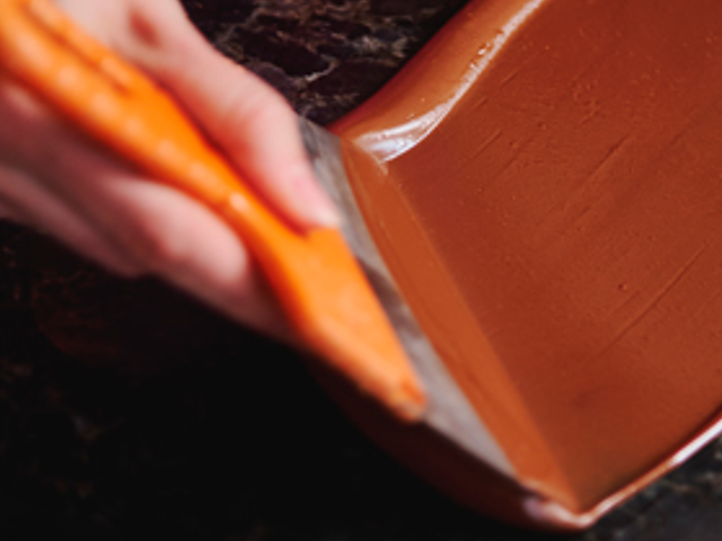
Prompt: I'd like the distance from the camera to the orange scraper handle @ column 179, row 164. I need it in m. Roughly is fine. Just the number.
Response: 0.52

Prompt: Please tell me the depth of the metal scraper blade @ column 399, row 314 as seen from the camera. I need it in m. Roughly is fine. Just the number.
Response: 0.59

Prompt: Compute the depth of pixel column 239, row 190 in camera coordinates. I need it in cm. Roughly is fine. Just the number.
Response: 54

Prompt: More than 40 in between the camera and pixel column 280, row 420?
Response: no

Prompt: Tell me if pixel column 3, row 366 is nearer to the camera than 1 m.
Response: yes

